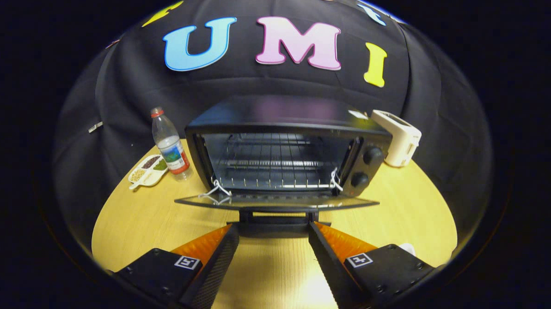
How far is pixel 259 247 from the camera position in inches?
8.05

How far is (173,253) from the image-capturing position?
6.0 centimetres

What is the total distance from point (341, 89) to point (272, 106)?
0.456 meters

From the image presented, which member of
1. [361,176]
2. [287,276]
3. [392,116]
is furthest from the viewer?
[392,116]

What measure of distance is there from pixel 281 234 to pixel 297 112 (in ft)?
0.644

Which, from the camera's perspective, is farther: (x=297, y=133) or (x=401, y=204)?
(x=401, y=204)

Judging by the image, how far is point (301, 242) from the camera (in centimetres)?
21.3

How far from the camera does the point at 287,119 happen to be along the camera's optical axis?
19.9cm

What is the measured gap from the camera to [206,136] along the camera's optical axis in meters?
0.221

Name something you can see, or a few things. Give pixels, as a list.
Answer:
- water bottle [171, 146]
- toaster oven [289, 149]
- door handle [274, 218]

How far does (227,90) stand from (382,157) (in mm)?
548

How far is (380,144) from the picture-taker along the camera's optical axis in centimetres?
19.7

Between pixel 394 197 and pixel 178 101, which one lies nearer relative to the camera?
pixel 394 197

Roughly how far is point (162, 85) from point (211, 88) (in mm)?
239

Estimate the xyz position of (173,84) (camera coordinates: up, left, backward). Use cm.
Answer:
(33.7, 41.0, -44.7)

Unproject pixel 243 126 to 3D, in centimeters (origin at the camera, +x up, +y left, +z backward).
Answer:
(4.1, 4.0, -18.5)

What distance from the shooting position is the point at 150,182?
31.0 cm

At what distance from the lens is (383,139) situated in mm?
191
